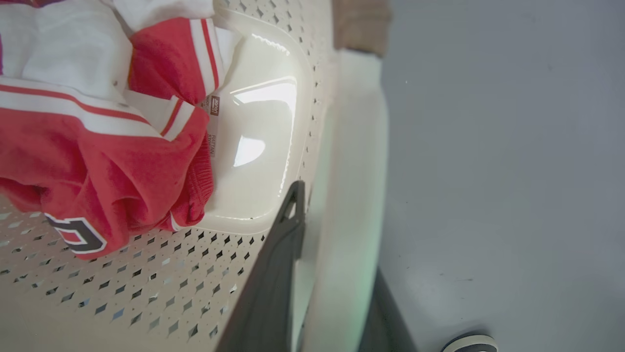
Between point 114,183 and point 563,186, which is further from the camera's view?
point 563,186

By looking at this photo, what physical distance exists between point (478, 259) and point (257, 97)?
48.9cm

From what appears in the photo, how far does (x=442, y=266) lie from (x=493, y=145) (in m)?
0.25

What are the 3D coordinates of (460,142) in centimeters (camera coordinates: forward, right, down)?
(45.2, 28.7, -6.0)

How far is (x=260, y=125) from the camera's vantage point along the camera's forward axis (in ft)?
0.80

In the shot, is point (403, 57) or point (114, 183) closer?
point (114, 183)

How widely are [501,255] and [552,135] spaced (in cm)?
24.8

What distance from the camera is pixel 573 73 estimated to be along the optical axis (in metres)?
0.40

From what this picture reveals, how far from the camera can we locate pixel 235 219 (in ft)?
0.84

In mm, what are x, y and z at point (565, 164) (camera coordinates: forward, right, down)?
(437, 490, -18)

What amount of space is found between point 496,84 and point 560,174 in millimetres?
219

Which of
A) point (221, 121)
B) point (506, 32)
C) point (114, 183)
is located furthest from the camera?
point (506, 32)

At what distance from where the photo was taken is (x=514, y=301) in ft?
1.51

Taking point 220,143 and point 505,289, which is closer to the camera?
point 220,143

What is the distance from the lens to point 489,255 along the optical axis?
451 millimetres

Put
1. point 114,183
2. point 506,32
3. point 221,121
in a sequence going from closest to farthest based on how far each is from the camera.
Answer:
point 114,183 → point 221,121 → point 506,32

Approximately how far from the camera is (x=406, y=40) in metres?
0.41

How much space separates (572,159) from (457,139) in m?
0.23

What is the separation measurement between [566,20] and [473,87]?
18.7 centimetres

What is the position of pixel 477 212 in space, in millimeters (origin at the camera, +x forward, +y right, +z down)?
(438, 312, 73)

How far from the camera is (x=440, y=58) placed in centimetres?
41.4

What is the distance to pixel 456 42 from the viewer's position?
1.326 ft

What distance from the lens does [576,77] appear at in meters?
0.41
